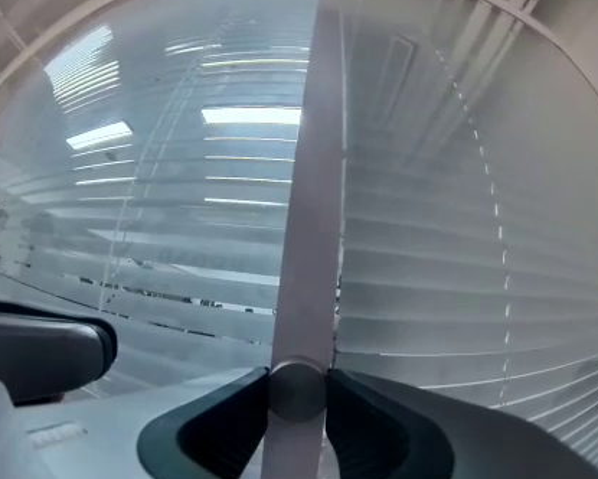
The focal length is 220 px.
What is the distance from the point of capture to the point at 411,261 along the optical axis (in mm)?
147

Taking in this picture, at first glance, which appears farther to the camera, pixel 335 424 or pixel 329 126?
pixel 329 126

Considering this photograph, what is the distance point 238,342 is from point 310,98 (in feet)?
0.59

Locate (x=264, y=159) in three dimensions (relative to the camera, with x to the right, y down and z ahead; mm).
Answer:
(-30, -69, 183)

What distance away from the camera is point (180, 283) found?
0.15 metres

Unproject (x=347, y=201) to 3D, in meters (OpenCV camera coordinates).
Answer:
(0.036, -0.029, 0.159)

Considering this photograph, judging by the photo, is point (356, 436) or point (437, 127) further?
point (437, 127)

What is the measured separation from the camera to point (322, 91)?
0.15 metres

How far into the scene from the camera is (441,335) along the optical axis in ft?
0.43

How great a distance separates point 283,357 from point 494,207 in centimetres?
22.5

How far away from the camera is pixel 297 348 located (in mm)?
103

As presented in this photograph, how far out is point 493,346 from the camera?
12.5 centimetres

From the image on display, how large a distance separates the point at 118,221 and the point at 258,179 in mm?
137

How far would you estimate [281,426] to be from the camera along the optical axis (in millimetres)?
88

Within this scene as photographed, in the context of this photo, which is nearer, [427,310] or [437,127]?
[427,310]

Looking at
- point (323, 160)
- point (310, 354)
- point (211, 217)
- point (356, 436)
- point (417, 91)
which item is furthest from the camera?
point (417, 91)

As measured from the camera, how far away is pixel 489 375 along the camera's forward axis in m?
0.12

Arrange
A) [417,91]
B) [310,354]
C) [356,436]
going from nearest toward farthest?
[356,436]
[310,354]
[417,91]

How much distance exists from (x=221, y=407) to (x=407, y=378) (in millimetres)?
122

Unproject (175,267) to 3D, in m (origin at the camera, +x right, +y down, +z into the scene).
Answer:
(-0.096, 0.020, 0.154)

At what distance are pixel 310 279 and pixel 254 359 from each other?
0.238 ft

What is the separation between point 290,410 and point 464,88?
38.3 centimetres

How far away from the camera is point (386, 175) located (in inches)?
6.61
